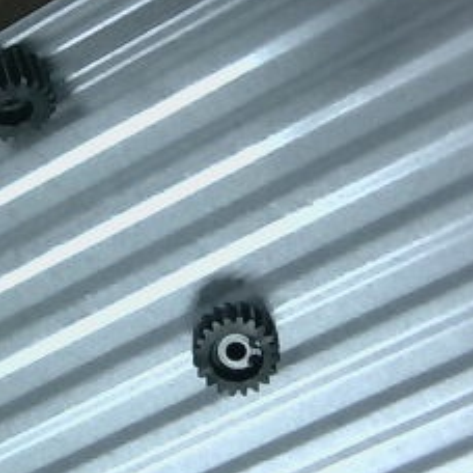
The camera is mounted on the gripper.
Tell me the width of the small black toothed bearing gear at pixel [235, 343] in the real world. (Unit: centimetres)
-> 2.1 cm
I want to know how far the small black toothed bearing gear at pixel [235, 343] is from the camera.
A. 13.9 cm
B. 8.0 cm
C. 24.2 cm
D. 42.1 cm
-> C
